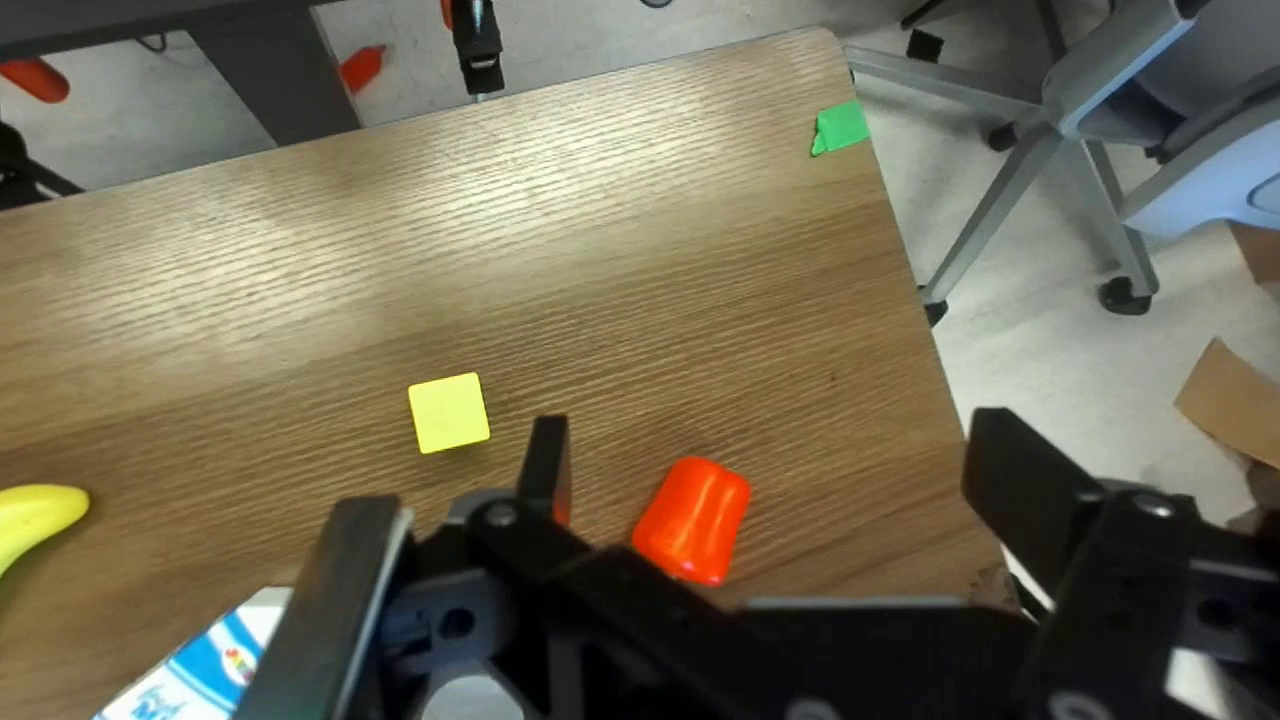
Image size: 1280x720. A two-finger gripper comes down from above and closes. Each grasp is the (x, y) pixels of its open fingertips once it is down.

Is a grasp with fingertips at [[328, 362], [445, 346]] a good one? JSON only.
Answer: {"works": false, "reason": "slips"}

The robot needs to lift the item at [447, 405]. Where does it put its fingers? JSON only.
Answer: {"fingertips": [[395, 425], [506, 399]]}

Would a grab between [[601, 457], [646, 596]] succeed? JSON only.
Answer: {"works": false, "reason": "slips"}

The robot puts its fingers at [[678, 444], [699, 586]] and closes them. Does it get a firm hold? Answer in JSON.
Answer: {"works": true}

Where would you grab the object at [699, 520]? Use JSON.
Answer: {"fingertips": [[640, 476], [742, 542]]}

